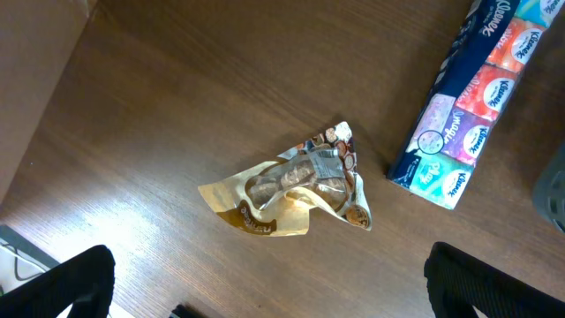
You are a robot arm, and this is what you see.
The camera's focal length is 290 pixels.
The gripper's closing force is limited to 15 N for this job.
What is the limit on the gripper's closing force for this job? 15 N
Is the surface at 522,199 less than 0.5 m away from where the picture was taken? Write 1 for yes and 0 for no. 1
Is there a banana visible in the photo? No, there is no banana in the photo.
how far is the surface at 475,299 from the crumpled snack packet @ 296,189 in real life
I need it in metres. 0.289 m.
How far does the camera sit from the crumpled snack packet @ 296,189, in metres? 0.356 m.
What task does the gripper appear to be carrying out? Approaching a crumpled wrapper to pick it up
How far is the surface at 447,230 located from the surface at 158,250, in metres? 0.410 m.
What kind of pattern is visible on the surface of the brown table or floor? A wood-grain pattern
